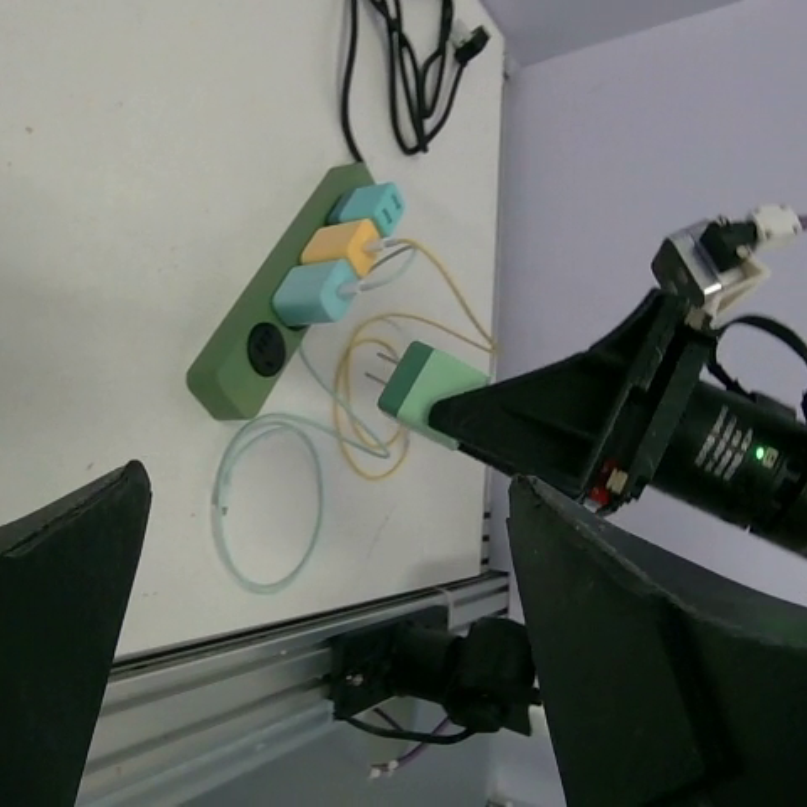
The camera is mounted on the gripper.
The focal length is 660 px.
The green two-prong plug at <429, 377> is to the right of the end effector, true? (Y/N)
Y
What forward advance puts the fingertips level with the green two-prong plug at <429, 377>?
0.141 metres
